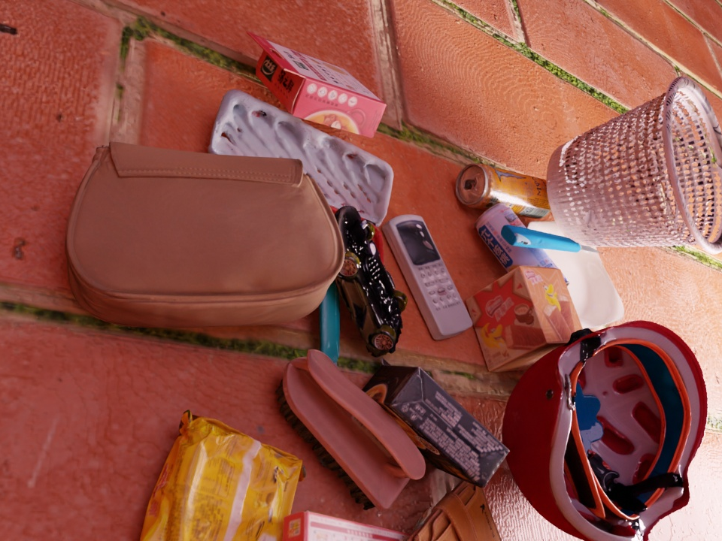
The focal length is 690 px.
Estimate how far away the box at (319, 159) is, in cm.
69.4
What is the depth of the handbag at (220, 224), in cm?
55.8
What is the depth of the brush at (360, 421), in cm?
58.8
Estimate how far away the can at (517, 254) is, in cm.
87.3
